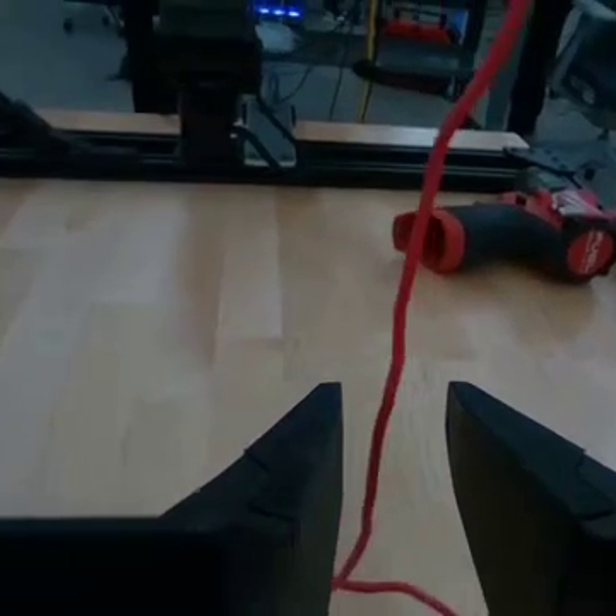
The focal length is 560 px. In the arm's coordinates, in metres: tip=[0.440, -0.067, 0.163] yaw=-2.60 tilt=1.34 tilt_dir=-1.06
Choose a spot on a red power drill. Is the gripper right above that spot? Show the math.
Red power drill: at (548, 230)
Spot straight below the gripper: below the picture
Offset right in the picture ≈ 0.162 m
Offset up in the picture ≈ 0.313 m
Picture right, in the arm's axes = (cos(yaw), sin(yaw)) = (cos(-2.60), sin(-2.60)) = (-0.857, -0.516)
Picture up, in the arm's axes = (-sin(yaw), cos(yaw)) = (0.516, -0.857)
Move = offset right · picture right + offset up · picture up = 0.162 · (-0.857, -0.516) + 0.313 · (0.516, -0.857) = (0.023, -0.352) m
New position = tip + move = (0.440, -0.067) + (0.023, -0.352) = (0.463, -0.419) m
Length of the move = √(0.023² + (-0.352)²) = 0.353 m
Lined up (within 0.02 m)? 0.353 ≥ 0.02, so no
